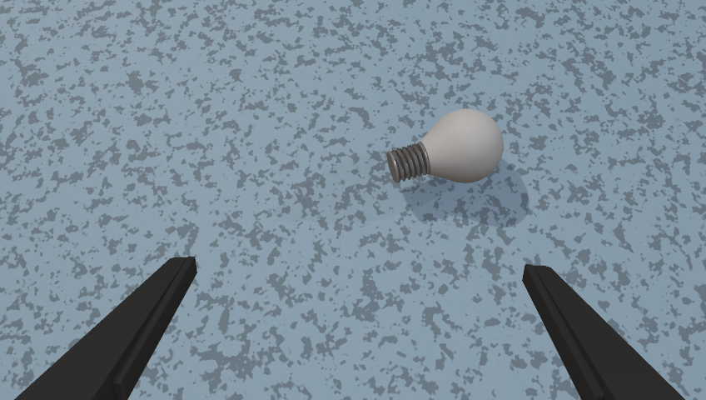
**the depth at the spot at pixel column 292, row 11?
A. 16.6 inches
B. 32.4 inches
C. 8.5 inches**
C

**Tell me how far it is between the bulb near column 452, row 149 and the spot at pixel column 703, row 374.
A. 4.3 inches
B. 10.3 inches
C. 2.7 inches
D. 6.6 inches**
A

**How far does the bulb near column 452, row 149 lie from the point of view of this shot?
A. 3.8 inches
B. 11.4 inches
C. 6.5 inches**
C

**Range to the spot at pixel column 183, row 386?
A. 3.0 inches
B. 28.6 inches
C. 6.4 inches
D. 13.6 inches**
C

